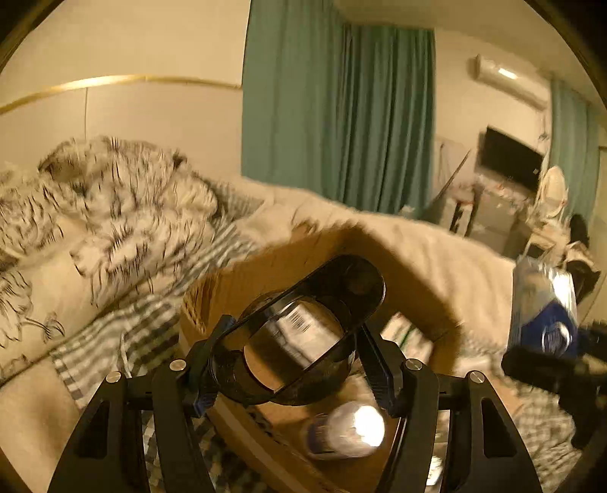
How far from the camera would you say the point at (284, 135) is (metres)? Reply in plain English.

I'd say 1.35m.

Compared with the point at (433, 90), is the point at (367, 336) farther from the camera? (yes/no)

no

depth from camera for the point at (236, 410)
[metres] Reply in plain English.

Depth: 0.12m.

I'd like to know which is nearer the camera: the point at (377, 233) or the point at (274, 152). Reply in plain English.

Looks like the point at (377, 233).

How far away from the viewer does the point at (392, 208) sit (metres)? Reply in plain English.

Close to 2.32m.

How far is it from the point at (284, 135) over to the point at (236, 410) (metres)? Reply in plain English.

1.52m or so.

What is the direct line distance between the point at (274, 152) and the point at (392, 208) (metres)? Reply in plain English.

Approximately 1.55m.

